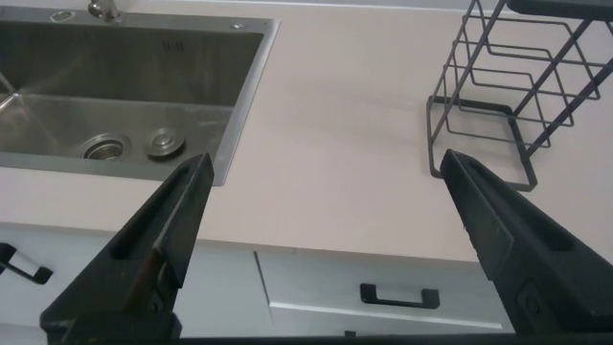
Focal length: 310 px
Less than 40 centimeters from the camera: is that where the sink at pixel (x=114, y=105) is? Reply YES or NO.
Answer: NO.
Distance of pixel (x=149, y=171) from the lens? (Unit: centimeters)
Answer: 39.1
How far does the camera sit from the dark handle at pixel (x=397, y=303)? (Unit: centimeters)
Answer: 43.2
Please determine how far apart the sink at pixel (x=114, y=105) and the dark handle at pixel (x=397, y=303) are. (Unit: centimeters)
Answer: 75.1
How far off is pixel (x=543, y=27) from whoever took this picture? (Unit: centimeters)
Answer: 69.3
